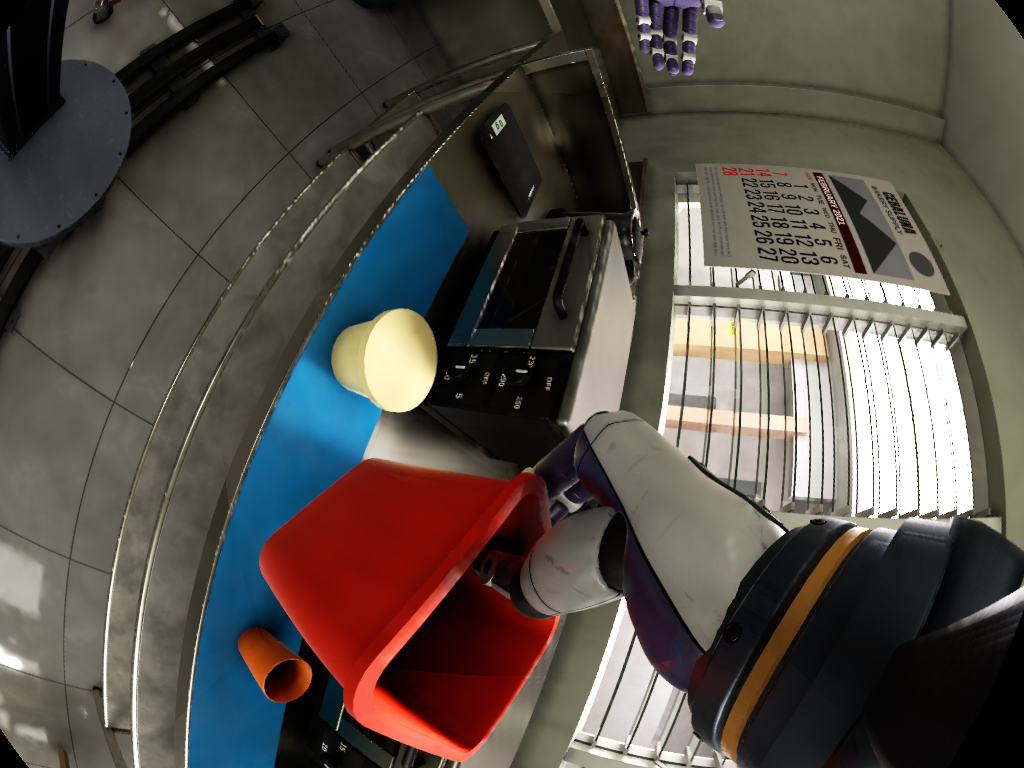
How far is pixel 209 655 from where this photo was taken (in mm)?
222

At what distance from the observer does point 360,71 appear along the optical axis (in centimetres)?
113.5

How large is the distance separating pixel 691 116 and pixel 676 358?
3248 millimetres

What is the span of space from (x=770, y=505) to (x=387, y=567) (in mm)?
4177

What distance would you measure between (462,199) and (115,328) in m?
1.006

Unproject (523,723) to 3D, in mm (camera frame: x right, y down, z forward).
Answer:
(17, 507, 392)

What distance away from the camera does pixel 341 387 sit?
401 millimetres

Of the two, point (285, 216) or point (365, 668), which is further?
point (285, 216)

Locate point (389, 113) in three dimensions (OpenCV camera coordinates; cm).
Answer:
(-47.7, -105.2, 112.6)

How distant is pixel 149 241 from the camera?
637 millimetres

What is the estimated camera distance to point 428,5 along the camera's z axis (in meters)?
1.254

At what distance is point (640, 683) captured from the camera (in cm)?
182.4

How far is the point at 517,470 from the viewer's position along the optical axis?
2.718 feet

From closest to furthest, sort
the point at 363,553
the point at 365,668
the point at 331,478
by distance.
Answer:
the point at 365,668 < the point at 363,553 < the point at 331,478

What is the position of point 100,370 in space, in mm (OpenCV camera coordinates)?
(-1104, -36, 553)

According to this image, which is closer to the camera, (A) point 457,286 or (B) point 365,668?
(B) point 365,668

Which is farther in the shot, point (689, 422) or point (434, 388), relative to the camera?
point (689, 422)

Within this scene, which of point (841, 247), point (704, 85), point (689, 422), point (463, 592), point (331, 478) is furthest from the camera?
point (689, 422)

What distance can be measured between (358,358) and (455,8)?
222.3cm

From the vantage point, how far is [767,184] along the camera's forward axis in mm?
966

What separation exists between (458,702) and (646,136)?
2.033m

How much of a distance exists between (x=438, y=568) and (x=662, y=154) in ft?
5.851

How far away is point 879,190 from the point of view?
752mm
